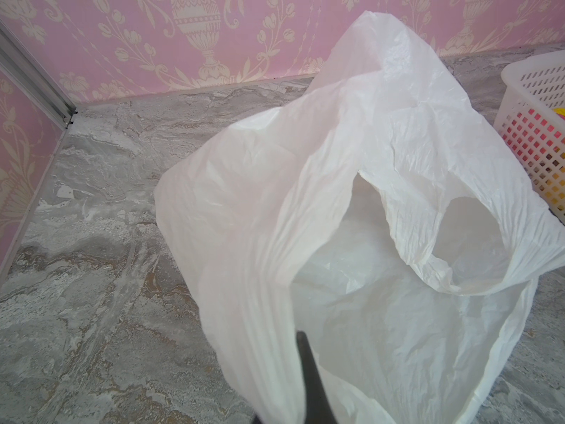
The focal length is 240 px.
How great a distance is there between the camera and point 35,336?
292mm

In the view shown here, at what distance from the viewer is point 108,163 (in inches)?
16.44

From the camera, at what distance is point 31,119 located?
46.9 cm

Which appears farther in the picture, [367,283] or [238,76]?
[238,76]

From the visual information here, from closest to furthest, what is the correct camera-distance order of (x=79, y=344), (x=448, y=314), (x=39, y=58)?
1. (x=448, y=314)
2. (x=79, y=344)
3. (x=39, y=58)

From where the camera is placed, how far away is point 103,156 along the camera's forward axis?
42.6 centimetres

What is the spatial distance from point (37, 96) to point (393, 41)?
2.069ft

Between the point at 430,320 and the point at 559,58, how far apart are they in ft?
1.318

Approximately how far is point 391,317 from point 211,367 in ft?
0.661

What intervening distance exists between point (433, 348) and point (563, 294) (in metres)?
0.185

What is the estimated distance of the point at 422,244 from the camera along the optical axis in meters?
0.246

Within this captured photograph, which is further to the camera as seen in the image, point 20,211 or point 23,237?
point 20,211

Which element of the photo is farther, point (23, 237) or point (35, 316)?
point (23, 237)

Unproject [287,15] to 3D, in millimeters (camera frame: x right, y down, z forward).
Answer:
(11, -344, 440)

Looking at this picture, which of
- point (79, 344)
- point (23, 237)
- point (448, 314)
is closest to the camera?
point (448, 314)

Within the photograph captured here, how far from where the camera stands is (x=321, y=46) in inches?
19.29

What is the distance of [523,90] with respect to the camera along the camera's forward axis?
11.39 inches

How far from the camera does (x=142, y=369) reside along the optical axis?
0.874 ft

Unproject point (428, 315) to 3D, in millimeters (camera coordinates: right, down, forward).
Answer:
(159, 105, 253)

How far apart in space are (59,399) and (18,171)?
378mm

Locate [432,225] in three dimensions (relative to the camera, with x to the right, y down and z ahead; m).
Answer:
(0.155, 0.013, 0.237)

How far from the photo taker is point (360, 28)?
0.187 meters
